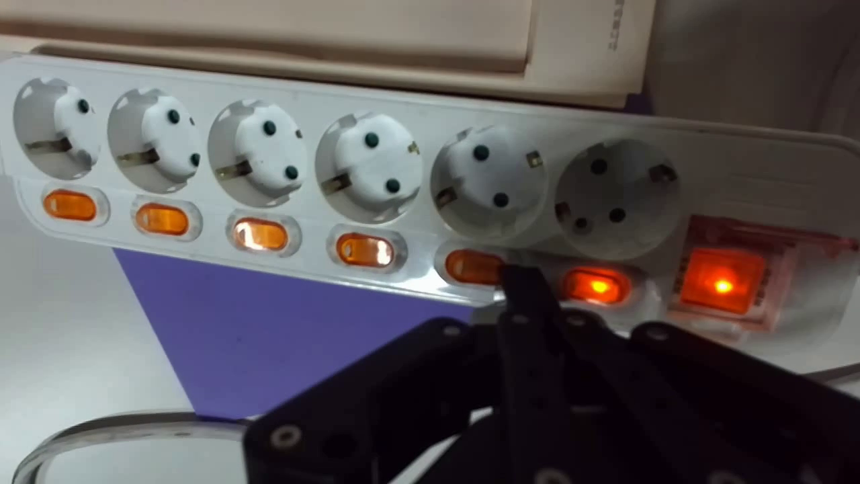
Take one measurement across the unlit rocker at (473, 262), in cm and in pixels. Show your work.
Physical span ≈ 1.3 cm
Edges: (470, 284), (476, 250)
Span in the image = √((476 − 470)² + (284 − 250)²) = 35 px
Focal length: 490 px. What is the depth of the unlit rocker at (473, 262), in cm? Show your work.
Distance = focal length × physical span / span in the image = 490 × 1.3 / 35 = 18.2 cm
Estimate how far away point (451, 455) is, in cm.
8.5
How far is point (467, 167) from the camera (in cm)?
18.9
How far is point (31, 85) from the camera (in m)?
0.195
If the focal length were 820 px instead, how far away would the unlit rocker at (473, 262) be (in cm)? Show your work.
Distance = focal length × physical span / span in the image = 820 × 1.3 / 35 = 30.5 cm
